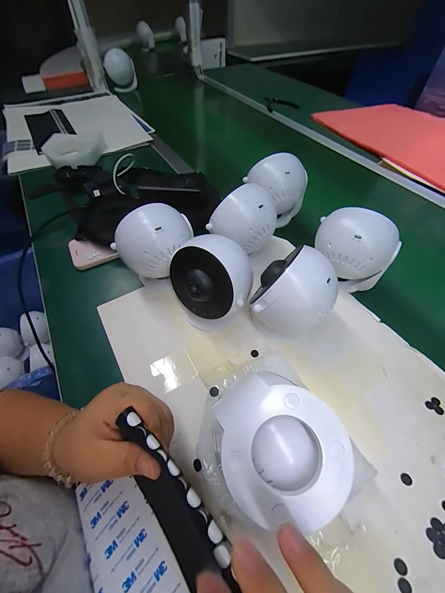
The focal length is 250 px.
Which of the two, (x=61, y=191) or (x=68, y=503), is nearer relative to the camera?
(x=68, y=503)

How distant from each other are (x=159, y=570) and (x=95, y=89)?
1.49 meters

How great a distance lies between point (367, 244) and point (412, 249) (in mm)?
936

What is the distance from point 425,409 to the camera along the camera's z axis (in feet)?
0.97

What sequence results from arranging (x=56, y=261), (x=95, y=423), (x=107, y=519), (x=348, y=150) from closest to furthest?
1. (x=95, y=423)
2. (x=107, y=519)
3. (x=56, y=261)
4. (x=348, y=150)

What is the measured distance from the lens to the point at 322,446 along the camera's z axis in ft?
0.55

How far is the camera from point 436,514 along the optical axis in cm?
23.8

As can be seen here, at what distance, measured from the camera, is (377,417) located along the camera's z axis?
0.962 ft

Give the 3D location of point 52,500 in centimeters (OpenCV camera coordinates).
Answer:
(-15.8, 19.1, 23.2)

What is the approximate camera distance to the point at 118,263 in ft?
1.45

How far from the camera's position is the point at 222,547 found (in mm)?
133

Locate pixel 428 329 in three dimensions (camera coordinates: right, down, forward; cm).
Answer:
(84.0, 13.6, 101.4)

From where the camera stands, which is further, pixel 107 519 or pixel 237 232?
pixel 237 232

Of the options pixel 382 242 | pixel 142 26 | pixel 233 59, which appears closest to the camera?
pixel 382 242

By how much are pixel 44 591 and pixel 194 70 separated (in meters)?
1.51

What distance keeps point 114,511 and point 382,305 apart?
1.22m

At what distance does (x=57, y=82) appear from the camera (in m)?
1.04

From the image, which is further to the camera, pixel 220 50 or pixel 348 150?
pixel 220 50

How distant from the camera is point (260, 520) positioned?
0.511 feet

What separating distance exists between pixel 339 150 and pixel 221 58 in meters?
1.36

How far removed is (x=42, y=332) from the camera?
2.558 feet

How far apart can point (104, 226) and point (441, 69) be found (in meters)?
1.14

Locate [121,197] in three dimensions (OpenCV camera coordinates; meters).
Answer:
(-0.194, -0.192, 0.480)
